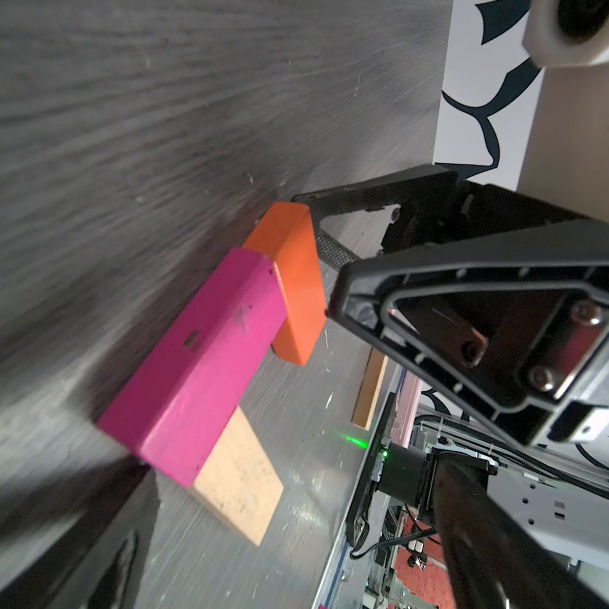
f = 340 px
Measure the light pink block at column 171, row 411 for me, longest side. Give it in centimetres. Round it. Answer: 6 centimetres
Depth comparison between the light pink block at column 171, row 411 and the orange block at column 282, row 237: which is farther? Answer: The orange block
